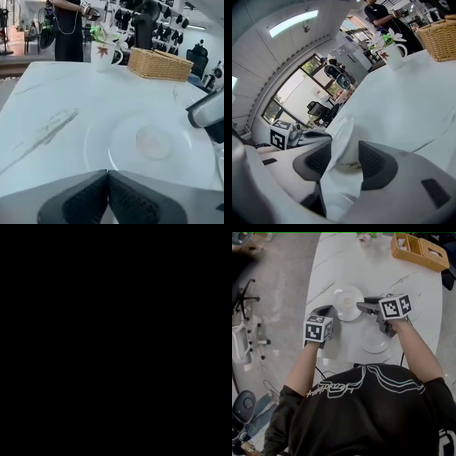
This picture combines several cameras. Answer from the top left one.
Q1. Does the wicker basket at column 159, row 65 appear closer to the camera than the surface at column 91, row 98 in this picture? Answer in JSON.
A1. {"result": false}

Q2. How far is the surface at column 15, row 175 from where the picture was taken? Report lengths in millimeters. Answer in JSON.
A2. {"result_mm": 95}

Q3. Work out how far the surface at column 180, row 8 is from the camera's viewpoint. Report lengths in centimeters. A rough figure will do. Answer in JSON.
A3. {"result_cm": 262}

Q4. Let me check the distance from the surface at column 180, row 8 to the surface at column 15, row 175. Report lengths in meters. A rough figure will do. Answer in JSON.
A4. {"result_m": 4.49}

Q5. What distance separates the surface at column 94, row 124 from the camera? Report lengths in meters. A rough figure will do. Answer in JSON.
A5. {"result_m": 0.18}

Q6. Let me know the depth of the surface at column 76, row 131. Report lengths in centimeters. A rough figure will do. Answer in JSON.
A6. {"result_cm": 17}

